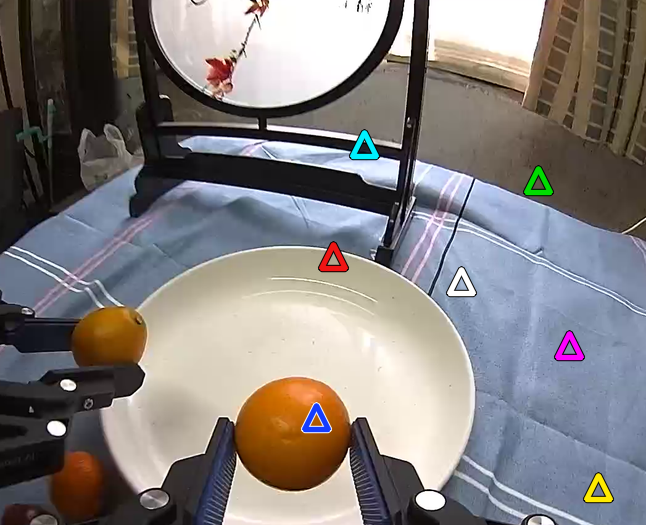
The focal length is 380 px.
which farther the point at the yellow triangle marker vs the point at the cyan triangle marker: the point at the cyan triangle marker
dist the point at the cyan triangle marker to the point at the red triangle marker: 13.7 centimeters
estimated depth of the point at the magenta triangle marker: 30.7 centimeters
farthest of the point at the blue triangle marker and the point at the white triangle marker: the point at the white triangle marker
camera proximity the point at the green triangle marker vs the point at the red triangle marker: the point at the red triangle marker
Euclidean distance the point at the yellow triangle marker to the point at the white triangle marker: 24.0 centimeters
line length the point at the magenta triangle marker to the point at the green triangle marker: 78.6 centimeters
